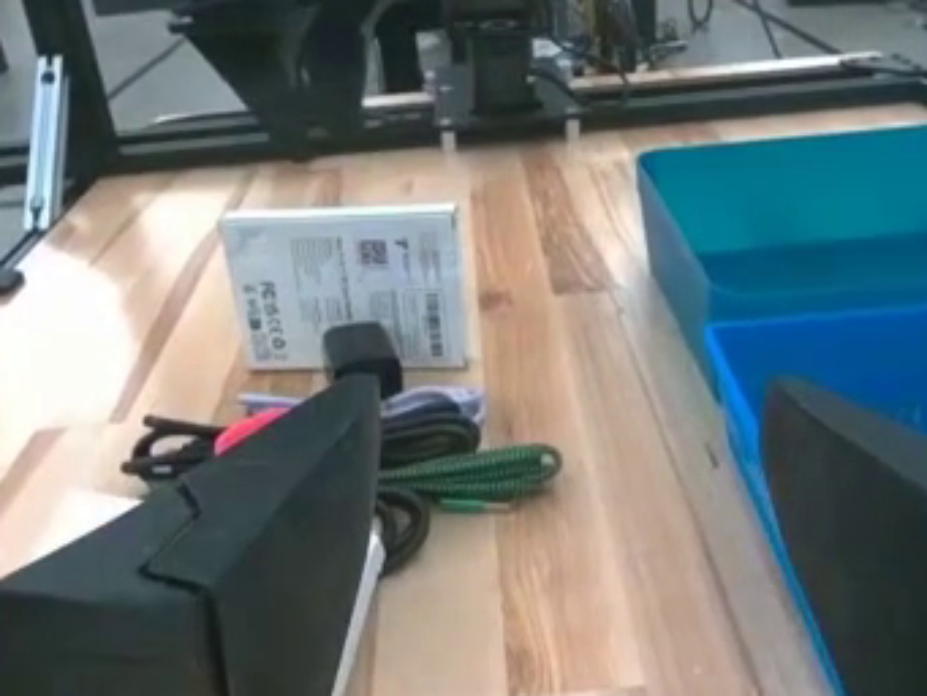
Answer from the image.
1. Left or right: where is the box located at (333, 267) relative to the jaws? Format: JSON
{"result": "left"}
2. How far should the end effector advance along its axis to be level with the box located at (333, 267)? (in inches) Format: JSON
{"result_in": 12.3}
